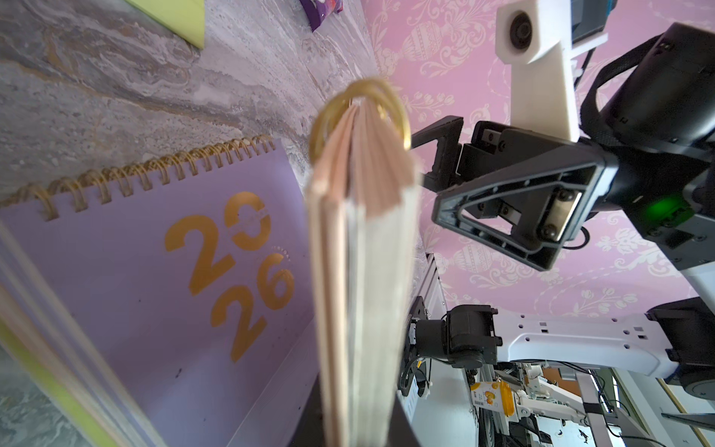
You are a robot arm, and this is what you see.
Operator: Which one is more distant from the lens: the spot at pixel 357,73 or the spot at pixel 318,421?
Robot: spot at pixel 357,73
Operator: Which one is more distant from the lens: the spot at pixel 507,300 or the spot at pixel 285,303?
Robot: spot at pixel 507,300
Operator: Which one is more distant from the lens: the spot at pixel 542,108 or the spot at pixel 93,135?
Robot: spot at pixel 542,108
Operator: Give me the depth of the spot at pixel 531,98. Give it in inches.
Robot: 6.9
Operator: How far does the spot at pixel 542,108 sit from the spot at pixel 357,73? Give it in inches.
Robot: 16.6
